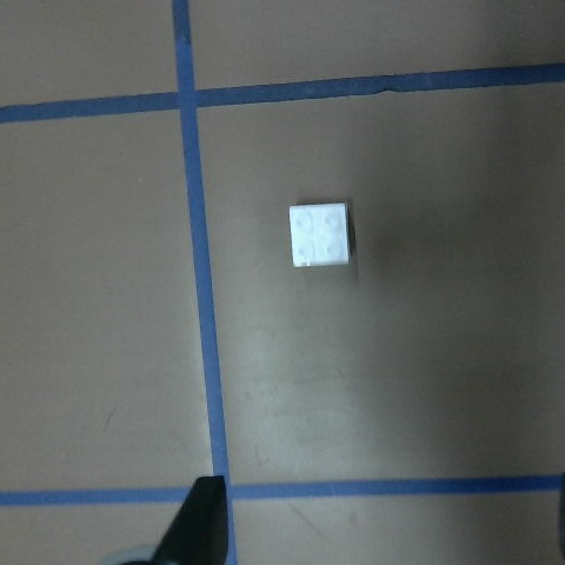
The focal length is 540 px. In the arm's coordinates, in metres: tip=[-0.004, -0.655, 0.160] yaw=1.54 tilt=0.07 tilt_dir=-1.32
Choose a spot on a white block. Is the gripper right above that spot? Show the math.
White block: pixel (318, 224)
Going straight down, the gripper lands at: (393, 344)
Gap right in the image ≈ -0.043 m
Gap up in the image ≈ 0.073 m
Image right, in the arm's axes = (cos(yaw), sin(yaw)) = (cos(1.54), sin(1.54)) = (0.031, 1.000)
Image up, in the arm's axes = (-sin(yaw), cos(yaw)) = (-1.000, 0.031)
Move = gap right · image right + gap up · image up = -0.043 · (0.031, 1.000) + 0.073 · (-1.000, 0.031) = (-0.074, -0.041) m
Goal = tip + move = (-0.004, -0.655) + (-0.074, -0.041) = (-0.078, -0.696) m
Length of the move = √((-0.074)² + (-0.041)²) = 0.085 m
Lined up (within 0.02 m)? 0.085 ≥ 0.02, so no
